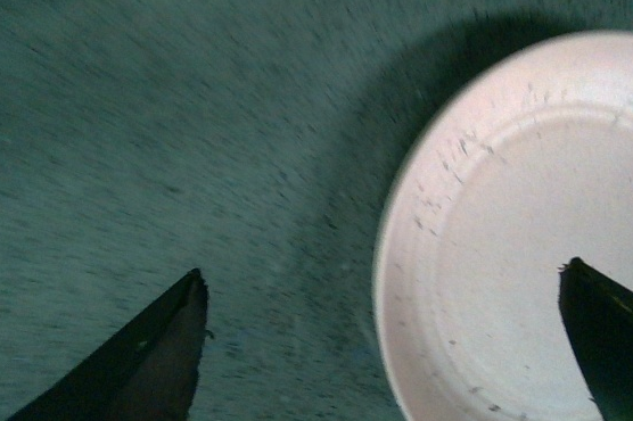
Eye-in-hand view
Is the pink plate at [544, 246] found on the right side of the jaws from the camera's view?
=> Yes.
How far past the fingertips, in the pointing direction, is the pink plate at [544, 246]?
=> Roughly 10.9 cm.
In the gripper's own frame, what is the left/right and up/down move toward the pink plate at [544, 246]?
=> Right by 9.8 cm, down by 7.6 cm.
